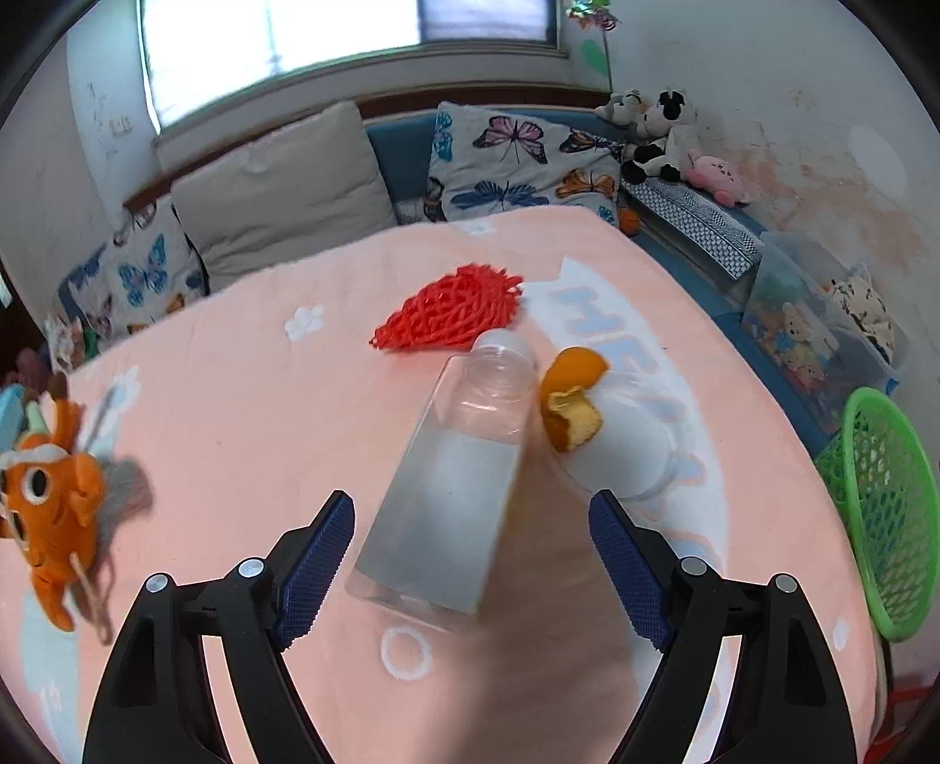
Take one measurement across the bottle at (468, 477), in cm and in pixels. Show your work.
Physical span ≈ 5.1 cm
Edge pixels: (405, 453), (510, 493)
Apparent span = √((510 − 405)² + (493 − 453)²) = 112 px
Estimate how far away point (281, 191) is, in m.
0.736
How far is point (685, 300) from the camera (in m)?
0.286
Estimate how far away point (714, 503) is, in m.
0.175
